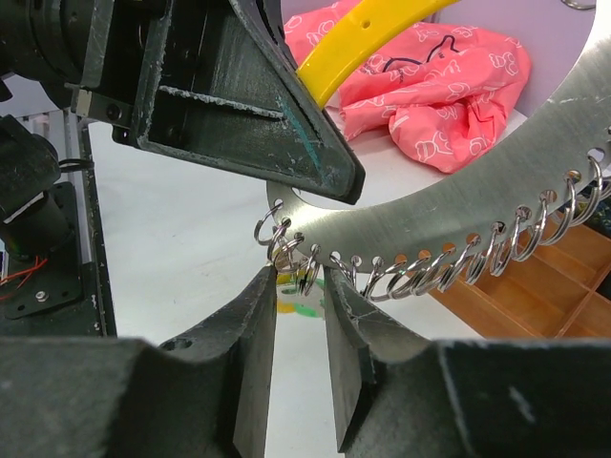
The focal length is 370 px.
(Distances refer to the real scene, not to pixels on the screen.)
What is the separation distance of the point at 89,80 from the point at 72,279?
0.327 meters

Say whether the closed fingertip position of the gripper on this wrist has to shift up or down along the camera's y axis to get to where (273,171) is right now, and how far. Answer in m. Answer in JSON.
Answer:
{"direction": "up", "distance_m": 0.038}

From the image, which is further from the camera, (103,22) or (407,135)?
(407,135)

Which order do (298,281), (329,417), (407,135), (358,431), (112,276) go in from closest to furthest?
1. (358,431)
2. (298,281)
3. (329,417)
4. (112,276)
5. (407,135)

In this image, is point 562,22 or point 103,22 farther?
point 562,22

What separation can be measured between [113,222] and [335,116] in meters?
0.373

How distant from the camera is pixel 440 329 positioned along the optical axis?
375 millimetres

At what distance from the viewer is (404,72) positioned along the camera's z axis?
1.973 ft

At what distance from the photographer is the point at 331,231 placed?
0.139m

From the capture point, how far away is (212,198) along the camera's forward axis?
1.610 feet

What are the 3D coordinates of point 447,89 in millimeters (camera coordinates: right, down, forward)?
(213, -212, 557)

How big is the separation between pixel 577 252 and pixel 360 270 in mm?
414

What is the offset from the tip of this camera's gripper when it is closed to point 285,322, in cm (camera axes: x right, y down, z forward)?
(-1.8, 7.6, 22.4)

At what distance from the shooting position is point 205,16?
0.452 ft

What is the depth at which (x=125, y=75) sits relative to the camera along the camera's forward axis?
13.8cm

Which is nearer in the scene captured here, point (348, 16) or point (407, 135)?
point (348, 16)

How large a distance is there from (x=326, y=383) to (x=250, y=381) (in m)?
0.279

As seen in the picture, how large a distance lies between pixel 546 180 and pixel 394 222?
4.8cm

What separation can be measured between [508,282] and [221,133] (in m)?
0.383

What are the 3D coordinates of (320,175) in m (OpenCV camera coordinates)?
(0.005, -0.019, 0.128)

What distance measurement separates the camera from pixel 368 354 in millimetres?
64

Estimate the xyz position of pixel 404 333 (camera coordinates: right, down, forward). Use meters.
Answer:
(0.022, 0.022, 0.081)

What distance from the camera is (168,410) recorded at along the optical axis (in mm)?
42

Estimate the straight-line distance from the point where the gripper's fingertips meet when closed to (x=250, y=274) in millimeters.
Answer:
271

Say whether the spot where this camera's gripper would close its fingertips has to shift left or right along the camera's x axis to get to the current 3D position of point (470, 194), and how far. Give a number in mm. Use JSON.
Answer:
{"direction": "right", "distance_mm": 55}

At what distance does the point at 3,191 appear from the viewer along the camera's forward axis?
0.323 m

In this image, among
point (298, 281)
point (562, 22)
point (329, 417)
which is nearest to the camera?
point (298, 281)
